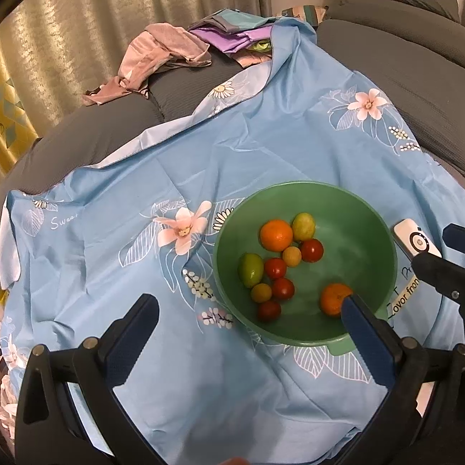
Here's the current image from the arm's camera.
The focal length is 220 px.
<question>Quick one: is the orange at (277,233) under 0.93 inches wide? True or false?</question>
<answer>false</answer>
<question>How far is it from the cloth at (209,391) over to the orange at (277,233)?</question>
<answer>9 inches</answer>
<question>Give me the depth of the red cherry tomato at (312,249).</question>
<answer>11 inches</answer>
